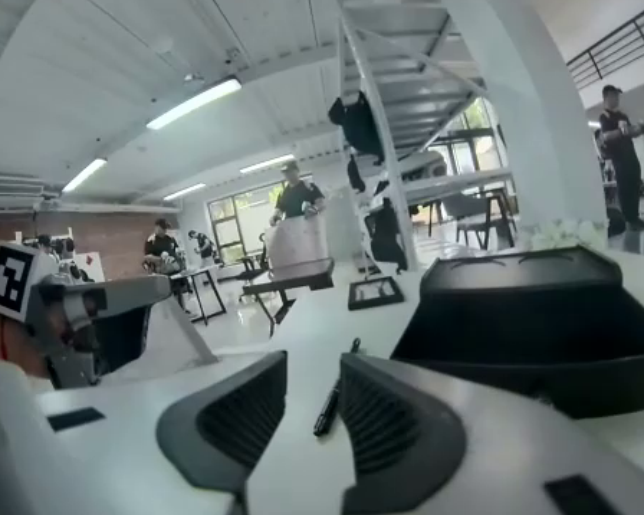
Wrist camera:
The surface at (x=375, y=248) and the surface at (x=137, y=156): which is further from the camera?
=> That would be the surface at (x=137, y=156).
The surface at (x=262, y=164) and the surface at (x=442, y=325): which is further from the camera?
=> That would be the surface at (x=262, y=164).
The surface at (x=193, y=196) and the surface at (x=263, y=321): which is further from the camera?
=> That would be the surface at (x=193, y=196).
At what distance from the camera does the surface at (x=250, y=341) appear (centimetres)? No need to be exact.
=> About 203 cm from the camera.
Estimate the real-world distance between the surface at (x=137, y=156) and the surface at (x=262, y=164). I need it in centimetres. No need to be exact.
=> Looks like 242 cm.
